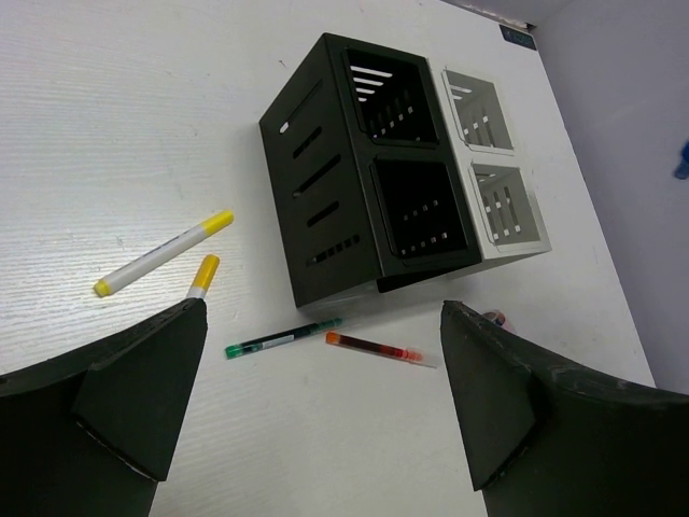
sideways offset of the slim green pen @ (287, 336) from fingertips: 1.5 inches left
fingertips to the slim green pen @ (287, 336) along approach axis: 4.0 inches
